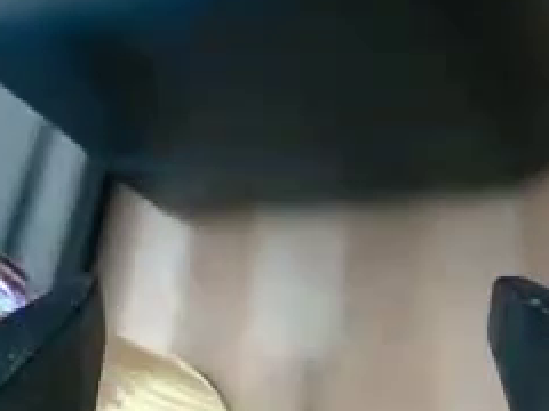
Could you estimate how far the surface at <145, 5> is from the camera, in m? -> 0.229
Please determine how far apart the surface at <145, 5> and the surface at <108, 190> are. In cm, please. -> 19.0
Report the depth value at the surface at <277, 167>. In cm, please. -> 31.8
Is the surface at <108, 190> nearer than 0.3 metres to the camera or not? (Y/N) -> N
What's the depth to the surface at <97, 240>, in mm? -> 399
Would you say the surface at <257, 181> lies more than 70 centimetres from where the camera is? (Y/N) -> N
